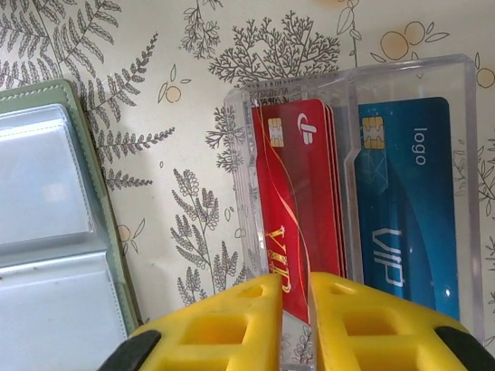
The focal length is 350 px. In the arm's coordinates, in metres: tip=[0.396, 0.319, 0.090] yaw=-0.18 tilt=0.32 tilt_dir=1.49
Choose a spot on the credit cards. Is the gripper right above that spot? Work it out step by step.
Credit cards: at (299, 146)
Spot straight below the gripper: (298, 239)
Error right in the picture ≈ 0.001 m
Error up in the picture ≈ 0.035 m
Picture right, in the arm's axes = (cos(yaw), sin(yaw)) = (cos(-0.18), sin(-0.18)) = (0.984, -0.179)
Picture up, in the arm's axes = (-sin(yaw), cos(yaw)) = (0.179, 0.984)
Move = error right × picture right + error up × picture up = 0.001 × (0.984, -0.179) + 0.035 × (0.179, 0.984) = (0.007, 0.034) m
Target = tip + move = (0.396, 0.319) + (0.007, 0.034) = (0.403, 0.353) m
Length of the move = √(0.007² + 0.034²) = 0.035 m
Lined up (within 0.02 m)? 0.035 ≥ 0.02, so no
